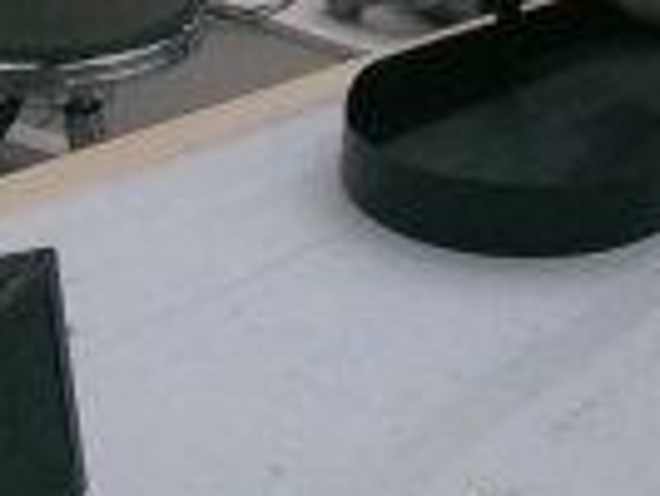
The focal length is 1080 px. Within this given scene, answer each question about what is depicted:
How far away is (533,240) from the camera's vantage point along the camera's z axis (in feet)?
1.273

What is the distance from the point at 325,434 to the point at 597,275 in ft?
0.414

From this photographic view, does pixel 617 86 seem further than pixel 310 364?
Yes

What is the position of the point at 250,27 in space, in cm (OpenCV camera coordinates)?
(-18.7, -54.8, 271.4)

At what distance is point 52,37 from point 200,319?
962 mm

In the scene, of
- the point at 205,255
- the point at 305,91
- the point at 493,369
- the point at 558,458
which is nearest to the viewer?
the point at 558,458

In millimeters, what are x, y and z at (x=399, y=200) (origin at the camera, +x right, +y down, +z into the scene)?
(27, -18, 405)

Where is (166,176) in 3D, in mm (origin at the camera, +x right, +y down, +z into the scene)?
(-67, -31, 467)

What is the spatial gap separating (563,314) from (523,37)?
22.8 cm

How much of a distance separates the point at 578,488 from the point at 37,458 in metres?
0.226

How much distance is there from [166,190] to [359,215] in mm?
83

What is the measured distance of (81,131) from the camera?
4.622ft

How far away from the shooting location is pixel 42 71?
1224mm

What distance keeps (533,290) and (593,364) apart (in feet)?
0.153

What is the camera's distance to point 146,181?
0.461 m

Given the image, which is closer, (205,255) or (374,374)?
(374,374)

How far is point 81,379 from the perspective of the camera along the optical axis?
34.2cm

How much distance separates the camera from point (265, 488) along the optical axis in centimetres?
29.3

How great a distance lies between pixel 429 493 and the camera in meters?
0.287

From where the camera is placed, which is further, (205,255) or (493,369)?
(205,255)

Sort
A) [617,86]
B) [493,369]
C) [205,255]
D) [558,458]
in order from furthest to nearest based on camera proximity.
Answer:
[617,86], [205,255], [493,369], [558,458]

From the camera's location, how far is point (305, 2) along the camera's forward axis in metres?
2.813

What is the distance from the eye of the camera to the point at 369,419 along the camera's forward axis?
0.315 meters
